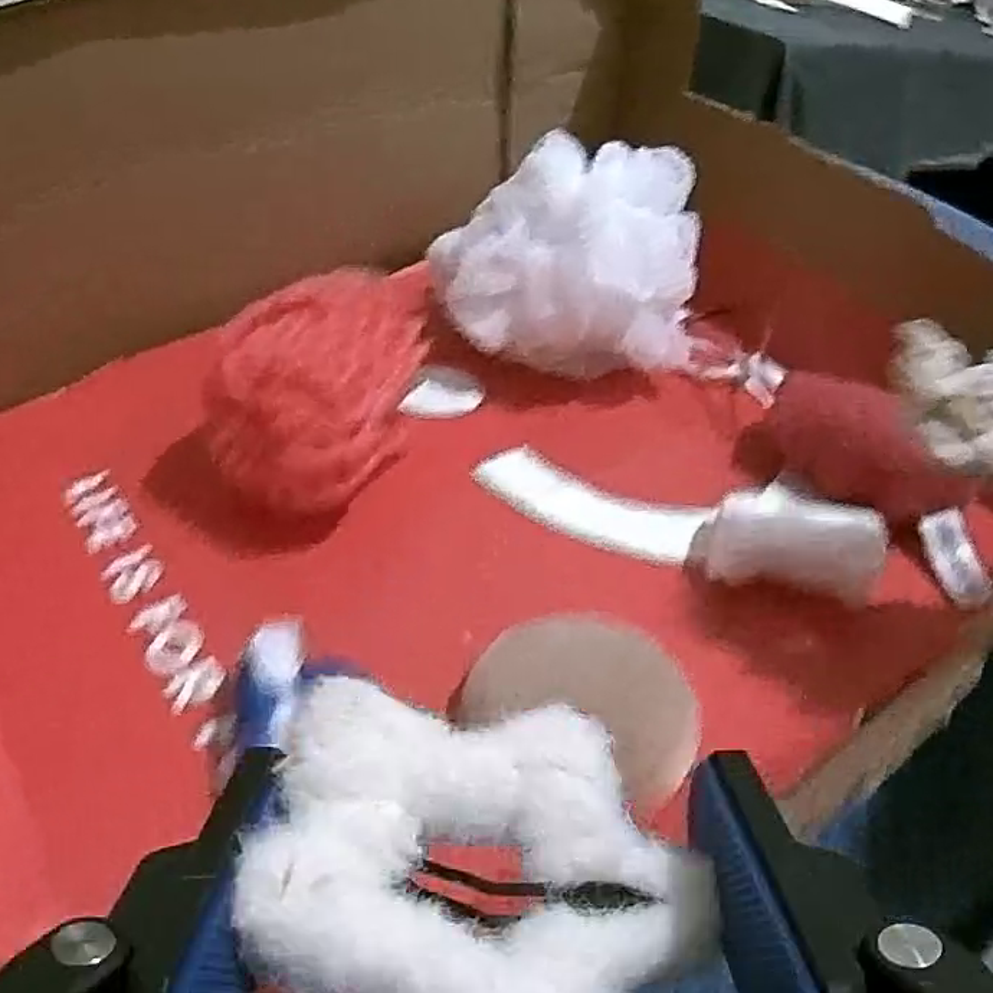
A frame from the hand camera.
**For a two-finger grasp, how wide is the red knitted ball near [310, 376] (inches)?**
That'd be about 2.0 inches.

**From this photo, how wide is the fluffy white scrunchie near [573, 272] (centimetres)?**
Close to 8.9 centimetres.

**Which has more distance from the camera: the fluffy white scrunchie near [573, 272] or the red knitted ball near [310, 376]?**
My answer is the fluffy white scrunchie.

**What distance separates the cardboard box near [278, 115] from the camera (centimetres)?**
About 27.6 centimetres.

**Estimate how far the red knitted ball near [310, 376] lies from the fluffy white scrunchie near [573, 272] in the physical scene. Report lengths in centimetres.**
~9.9 centimetres

